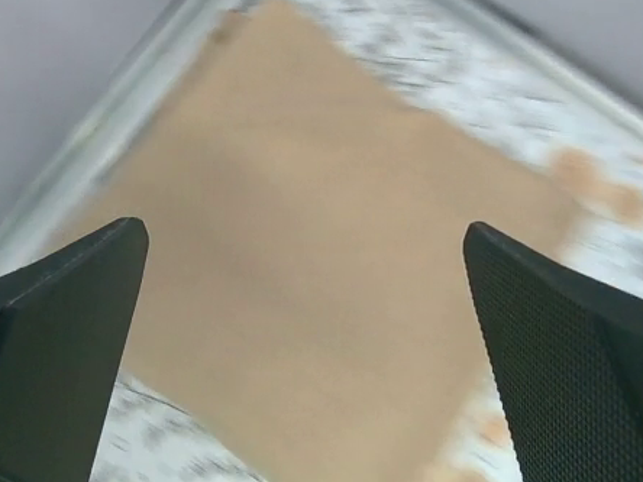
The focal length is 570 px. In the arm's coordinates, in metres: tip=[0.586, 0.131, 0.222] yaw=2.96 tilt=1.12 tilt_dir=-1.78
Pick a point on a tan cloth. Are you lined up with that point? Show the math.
Tan cloth: pixel (306, 203)
Where the gripper would land if lowered vertically: (282, 275)
Gap right in the picture ≈ 0.014 m
Gap up in the picture ≈ 0.045 m
Picture right, in the arm's axes = (cos(yaw), sin(yaw)) = (cos(2.96), sin(2.96)) = (-0.984, 0.181)
Picture up, in the arm's axes = (-sin(yaw), cos(yaw)) = (-0.181, -0.984)
Move = gap right × picture right + gap up × picture up = 0.014 × (-0.984, 0.181) + 0.045 × (-0.181, -0.984) = (-0.022, -0.042) m
New position = tip + move = (0.586, 0.131) + (-0.022, -0.042) = (0.564, 0.089) m
Distance to move = √((-0.022)² + (-0.042)²) = 0.047 m
Lined up (within 0.02 m)? 0.047 ≥ 0.02, so no
